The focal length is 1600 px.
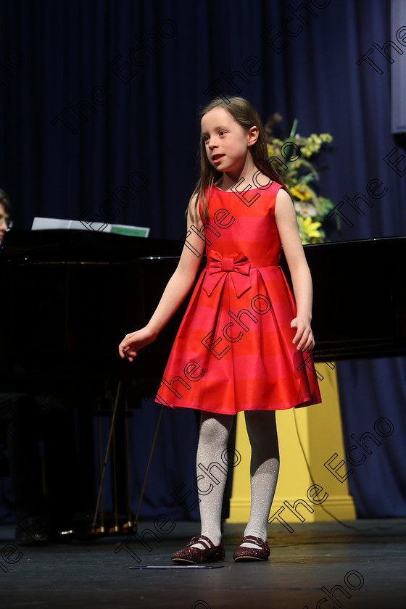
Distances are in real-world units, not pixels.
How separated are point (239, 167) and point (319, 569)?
1141 mm

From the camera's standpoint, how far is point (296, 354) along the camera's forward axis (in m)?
3.75

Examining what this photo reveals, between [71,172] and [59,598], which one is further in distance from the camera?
[71,172]

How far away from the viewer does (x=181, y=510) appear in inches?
331

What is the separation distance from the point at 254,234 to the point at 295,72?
15.4 ft

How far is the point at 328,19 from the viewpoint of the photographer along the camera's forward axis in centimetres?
844

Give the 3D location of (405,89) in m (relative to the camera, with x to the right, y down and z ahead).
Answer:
(1.01, -1.07, 7.98)

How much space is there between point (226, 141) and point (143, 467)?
488 centimetres

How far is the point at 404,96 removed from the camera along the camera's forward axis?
7.96 meters

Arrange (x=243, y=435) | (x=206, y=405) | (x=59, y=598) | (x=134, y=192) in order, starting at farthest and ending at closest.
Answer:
(x=134, y=192)
(x=243, y=435)
(x=206, y=405)
(x=59, y=598)

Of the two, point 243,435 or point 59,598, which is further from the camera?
point 243,435

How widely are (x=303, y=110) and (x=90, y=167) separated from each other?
1.39 meters

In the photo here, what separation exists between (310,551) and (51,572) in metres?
0.91

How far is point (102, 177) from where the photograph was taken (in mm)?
9000

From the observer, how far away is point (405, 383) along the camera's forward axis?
7867mm

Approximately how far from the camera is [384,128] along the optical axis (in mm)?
8148

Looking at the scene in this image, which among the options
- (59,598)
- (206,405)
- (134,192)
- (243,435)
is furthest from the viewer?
(134,192)

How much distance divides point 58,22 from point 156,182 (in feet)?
3.96

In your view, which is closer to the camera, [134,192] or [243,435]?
[243,435]

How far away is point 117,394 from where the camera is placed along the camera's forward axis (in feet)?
17.7

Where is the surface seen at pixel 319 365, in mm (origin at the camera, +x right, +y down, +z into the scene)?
(567, 299, 7820)

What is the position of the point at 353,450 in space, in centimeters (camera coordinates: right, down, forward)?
(74, 71, 785)

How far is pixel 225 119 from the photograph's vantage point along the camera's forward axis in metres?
3.95
